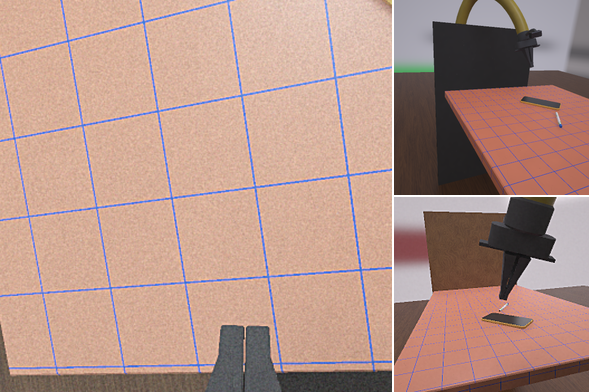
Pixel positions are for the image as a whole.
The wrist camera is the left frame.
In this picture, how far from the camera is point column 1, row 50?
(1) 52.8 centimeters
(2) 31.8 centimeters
2
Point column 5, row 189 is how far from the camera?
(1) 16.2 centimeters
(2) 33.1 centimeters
2
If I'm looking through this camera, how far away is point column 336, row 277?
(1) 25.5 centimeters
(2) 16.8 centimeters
1
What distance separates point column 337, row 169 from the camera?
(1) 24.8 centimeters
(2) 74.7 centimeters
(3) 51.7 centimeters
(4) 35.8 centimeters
1
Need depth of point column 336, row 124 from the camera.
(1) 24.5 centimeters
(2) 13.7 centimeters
1
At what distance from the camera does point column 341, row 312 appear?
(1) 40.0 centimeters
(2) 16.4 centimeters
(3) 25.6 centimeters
3
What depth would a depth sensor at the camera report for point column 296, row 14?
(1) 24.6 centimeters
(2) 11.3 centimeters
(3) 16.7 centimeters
1
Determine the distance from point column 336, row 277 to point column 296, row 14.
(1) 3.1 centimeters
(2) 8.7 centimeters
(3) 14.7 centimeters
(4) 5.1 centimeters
3
